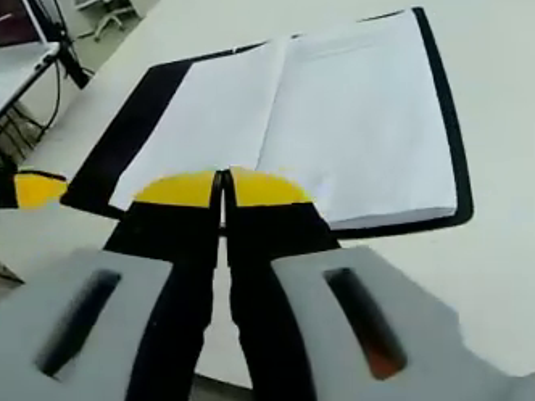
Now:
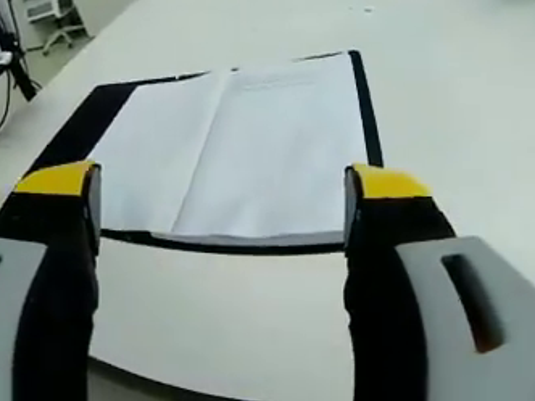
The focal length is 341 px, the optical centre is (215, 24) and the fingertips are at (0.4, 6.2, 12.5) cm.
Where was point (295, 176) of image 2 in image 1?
[371, 147]
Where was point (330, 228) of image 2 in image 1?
[415, 206]
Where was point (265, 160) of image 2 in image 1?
[336, 132]
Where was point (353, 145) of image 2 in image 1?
[427, 108]
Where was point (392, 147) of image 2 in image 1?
[466, 108]
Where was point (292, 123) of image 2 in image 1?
[361, 89]
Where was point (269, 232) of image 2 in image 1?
[344, 215]
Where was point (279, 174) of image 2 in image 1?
[353, 147]
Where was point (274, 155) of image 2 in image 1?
[346, 126]
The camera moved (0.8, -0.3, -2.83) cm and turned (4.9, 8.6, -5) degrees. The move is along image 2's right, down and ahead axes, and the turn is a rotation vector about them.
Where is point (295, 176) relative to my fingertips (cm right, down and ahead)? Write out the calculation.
In image 1: (371, 147)
Lens distortion: too large to triangulate
Depth ~ 30.3 cm
Right of the camera ~ 7.8 cm
Down from the camera ~ 14.8 cm
From the fingertips = (right, down, depth) - fingertips = (7.8, 14.8, 30.3) - (0.4, 6.2, 12.5) = (7.4, 8.6, 17.8) cm
Between the fingers? no
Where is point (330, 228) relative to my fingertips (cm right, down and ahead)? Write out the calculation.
In image 1: (415, 206)
Lens distortion: too large to triangulate
Depth ~ 23.5 cm
Right of the camera ~ 9.5 cm
Down from the camera ~ 16.9 cm
From the fingertips = (right, down, depth) - fingertips = (9.5, 16.9, 23.5) - (0.4, 6.2, 12.5) = (9.1, 10.7, 11.0) cm
Between the fingers? no
